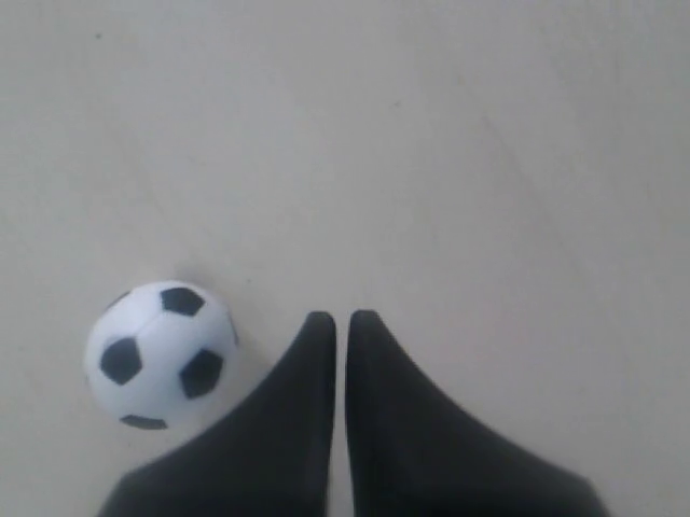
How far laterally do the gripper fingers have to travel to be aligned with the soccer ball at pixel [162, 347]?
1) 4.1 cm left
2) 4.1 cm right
1)
